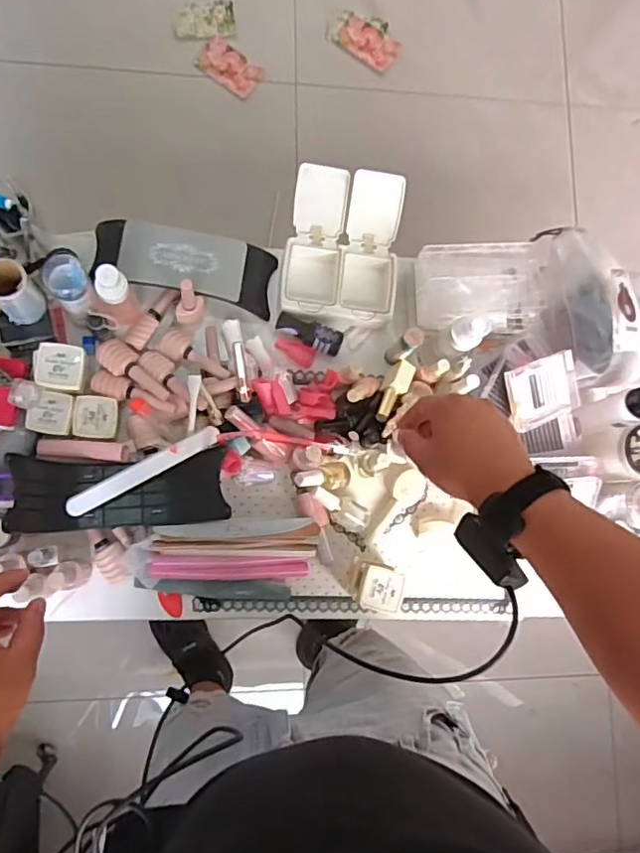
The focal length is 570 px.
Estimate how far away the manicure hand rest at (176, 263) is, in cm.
67.4
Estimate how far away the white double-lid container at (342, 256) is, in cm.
69.9
